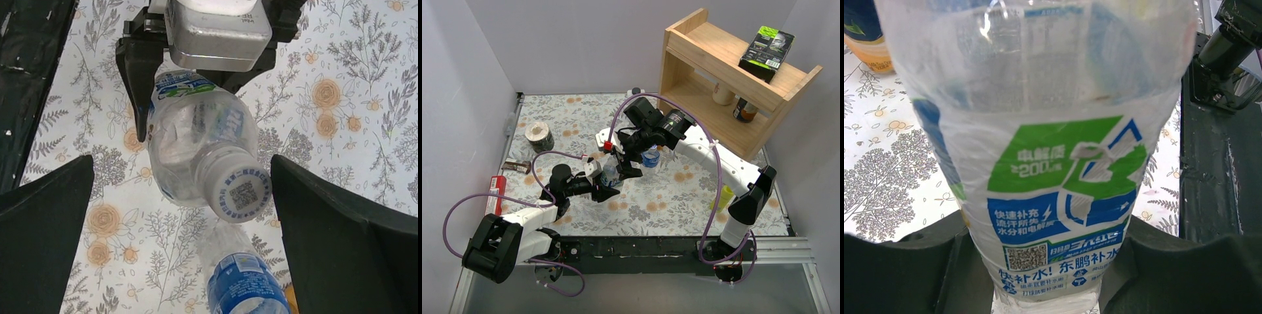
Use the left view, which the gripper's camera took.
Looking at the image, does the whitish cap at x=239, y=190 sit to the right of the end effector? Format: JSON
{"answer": true}
